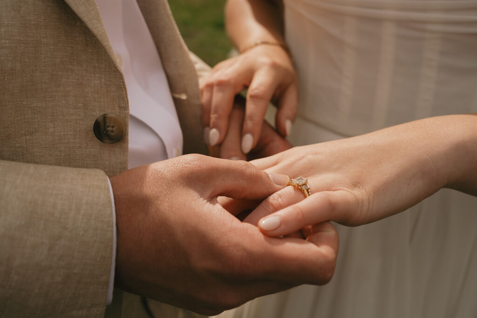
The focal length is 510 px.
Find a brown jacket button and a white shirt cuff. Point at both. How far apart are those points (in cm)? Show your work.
Brown jacket button: at (108, 128), depth ≈ 35.2 cm
White shirt cuff: at (114, 243), depth ≈ 32.3 cm
Offset in the image plane ≈ 7.5 cm
Depth offset = 35.2 − 32.3 = 2.9 cm
Distance = √(offset in the image plane² + depth offset²) = √(7.5² + 2.9²) = 8.0 cm
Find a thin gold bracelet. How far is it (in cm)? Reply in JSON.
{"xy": [266, 43], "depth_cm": 54.7}
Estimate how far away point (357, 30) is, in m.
0.468
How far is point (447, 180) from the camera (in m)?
0.403
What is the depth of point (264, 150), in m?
0.498
